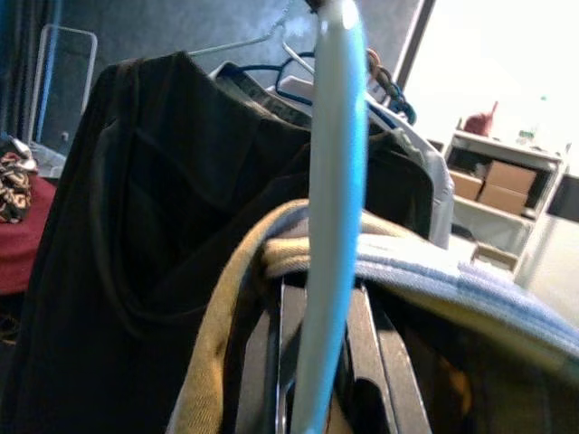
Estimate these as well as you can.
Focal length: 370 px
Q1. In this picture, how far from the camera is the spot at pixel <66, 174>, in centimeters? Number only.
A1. 41.0

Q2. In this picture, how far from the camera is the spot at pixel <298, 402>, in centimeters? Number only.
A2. 6.0

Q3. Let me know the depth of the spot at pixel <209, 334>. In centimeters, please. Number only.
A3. 7.9

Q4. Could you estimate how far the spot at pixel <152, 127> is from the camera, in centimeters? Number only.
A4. 36.5

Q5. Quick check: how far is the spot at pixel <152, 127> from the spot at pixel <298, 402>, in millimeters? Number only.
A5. 354

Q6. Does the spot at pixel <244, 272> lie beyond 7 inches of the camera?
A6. no

